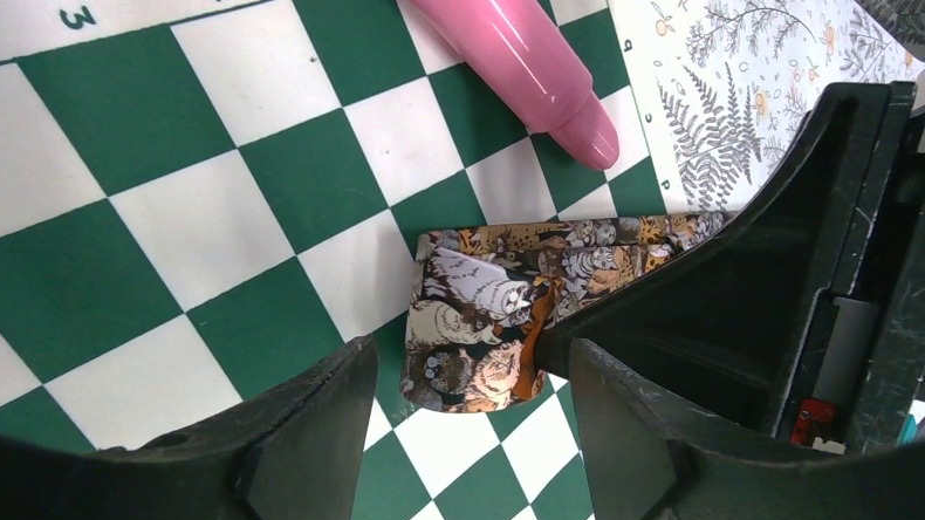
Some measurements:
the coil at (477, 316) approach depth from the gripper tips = 1.5 centimetres.
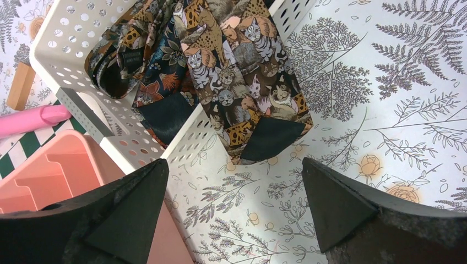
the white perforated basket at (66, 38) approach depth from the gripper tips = 17.7 centimetres.
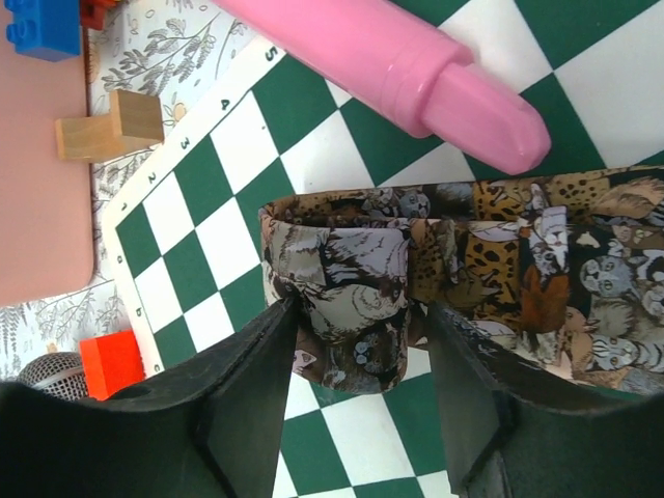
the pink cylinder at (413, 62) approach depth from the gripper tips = 4.5 centimetres.
